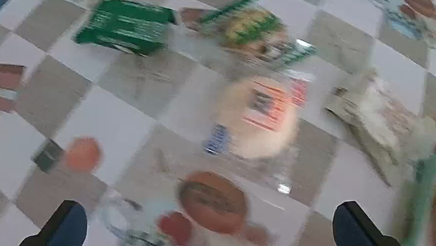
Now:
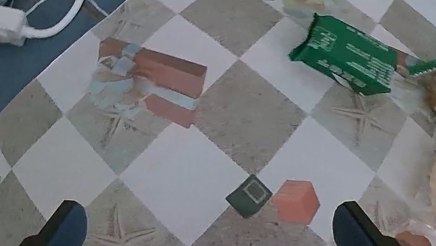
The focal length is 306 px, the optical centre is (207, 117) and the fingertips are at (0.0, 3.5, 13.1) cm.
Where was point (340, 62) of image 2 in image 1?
[111, 34]
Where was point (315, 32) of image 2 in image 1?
[93, 15]
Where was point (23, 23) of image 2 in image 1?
out of view
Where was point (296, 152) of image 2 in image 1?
[83, 115]
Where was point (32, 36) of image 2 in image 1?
out of view
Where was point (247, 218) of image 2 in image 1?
[47, 173]
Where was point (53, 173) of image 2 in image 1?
out of view
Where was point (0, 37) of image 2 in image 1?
out of view
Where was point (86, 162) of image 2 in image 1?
out of view
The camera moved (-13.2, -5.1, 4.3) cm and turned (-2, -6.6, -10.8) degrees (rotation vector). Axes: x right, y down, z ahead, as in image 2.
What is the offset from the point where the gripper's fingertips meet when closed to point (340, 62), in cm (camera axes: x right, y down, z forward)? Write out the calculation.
Same point in image 1: (111, 34)
Lens distortion: too large to triangulate
Depth ≈ 20.1 cm
Right of the camera ≈ 9.4 cm
Down from the camera ≈ -3.9 cm
Offset = (right, down, depth) - fingertips = (9.4, -3.9, 20.1) - (0.0, 3.5, 13.1) = (9.4, -7.4, 7.0) cm
If I closed now, would that point be between the fingertips? no
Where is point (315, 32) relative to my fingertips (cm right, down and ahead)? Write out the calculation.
Same point in image 1: (93, 15)
Lens distortion: too large to triangulate
Depth ≈ 20.9 cm
Right of the camera ≈ 8.0 cm
Down from the camera ≈ -6.3 cm
Offset = (right, down, depth) - fingertips = (8.0, -6.3, 20.9) - (0.0, 3.5, 13.1) = (8.0, -9.8, 7.8) cm
If I closed now, would that point be between the fingertips? no
